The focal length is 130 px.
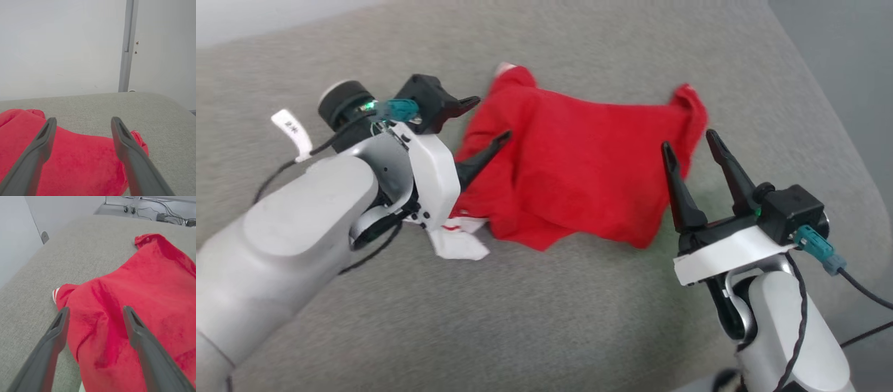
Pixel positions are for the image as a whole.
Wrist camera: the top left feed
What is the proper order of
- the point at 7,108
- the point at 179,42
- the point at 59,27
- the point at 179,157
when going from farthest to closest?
the point at 179,42 → the point at 59,27 → the point at 7,108 → the point at 179,157

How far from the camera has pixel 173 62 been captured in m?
0.67

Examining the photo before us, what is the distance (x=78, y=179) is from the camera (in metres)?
0.17

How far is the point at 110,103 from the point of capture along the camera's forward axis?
37.6 cm

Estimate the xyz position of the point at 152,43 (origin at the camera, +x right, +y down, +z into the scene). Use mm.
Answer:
(233, -232, 602)

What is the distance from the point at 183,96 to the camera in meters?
0.77

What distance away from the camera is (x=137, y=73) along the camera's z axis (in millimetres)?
651

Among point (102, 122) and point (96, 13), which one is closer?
point (102, 122)

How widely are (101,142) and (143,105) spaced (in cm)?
20.3

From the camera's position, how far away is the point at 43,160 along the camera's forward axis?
0.261 feet

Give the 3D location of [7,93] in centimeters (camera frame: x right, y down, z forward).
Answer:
(-38.0, -1.8, 51.9)

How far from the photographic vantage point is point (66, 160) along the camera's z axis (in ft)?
0.64

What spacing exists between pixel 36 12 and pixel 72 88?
1.012ft

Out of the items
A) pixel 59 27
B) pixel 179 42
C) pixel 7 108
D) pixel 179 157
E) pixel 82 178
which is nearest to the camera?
pixel 82 178

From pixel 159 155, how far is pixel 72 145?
0.474 ft

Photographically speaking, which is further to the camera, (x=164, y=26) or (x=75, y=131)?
(x=164, y=26)

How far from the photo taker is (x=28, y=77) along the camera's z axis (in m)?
0.51

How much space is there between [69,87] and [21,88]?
202 millimetres

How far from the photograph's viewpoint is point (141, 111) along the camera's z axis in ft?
1.15

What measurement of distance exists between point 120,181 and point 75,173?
0.06m

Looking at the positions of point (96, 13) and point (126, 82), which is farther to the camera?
point (126, 82)

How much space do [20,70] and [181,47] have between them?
0.70 metres

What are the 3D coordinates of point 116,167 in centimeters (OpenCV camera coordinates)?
(2.5, 9.5, 18.8)
